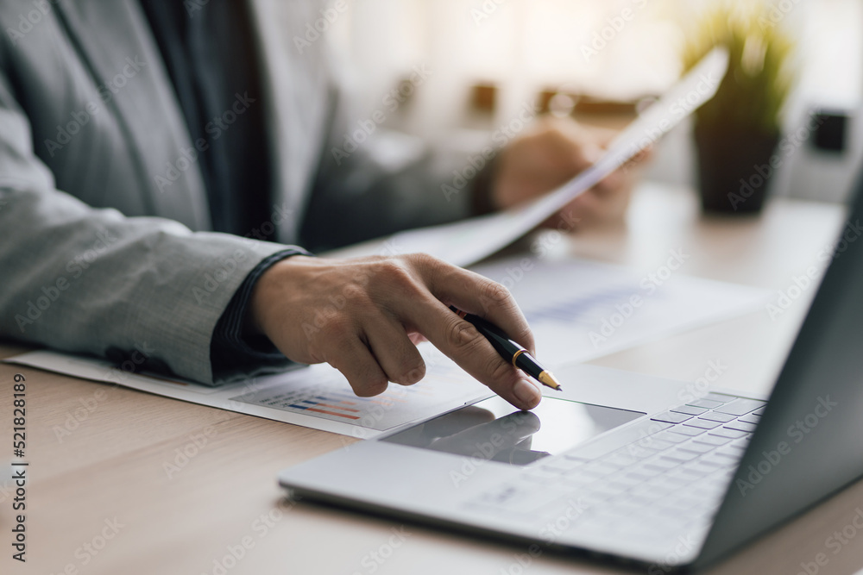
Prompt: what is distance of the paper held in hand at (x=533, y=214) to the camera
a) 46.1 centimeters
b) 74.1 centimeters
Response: b)

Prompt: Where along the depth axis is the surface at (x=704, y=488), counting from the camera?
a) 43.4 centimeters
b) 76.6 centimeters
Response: a)

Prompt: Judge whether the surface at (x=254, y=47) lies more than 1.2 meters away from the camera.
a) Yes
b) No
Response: b)

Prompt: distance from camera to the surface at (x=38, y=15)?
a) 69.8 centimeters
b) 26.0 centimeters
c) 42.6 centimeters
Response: a)

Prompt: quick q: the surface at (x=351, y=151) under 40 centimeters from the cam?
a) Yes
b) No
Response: b)

